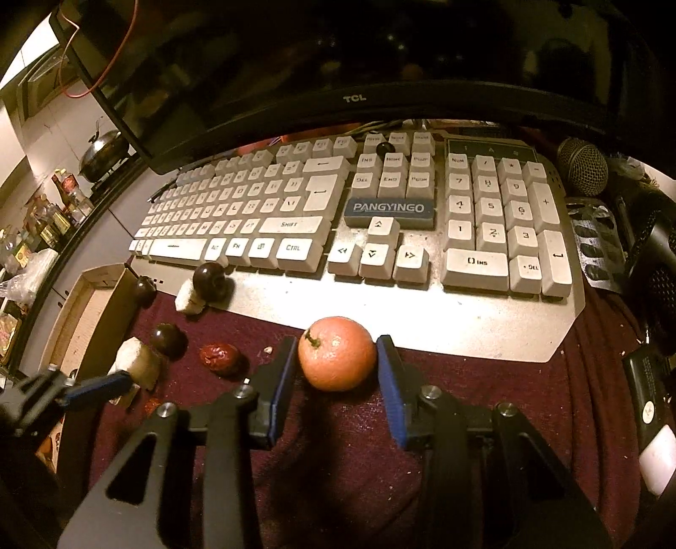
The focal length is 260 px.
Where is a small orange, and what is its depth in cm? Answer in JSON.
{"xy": [336, 353], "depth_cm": 10.3}
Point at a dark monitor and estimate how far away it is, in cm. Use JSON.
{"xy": [355, 99], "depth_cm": 17.8}
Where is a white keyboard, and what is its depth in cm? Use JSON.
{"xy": [295, 211], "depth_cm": 17.2}
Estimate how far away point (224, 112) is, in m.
0.21
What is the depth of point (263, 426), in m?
0.07
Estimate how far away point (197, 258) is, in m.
0.19
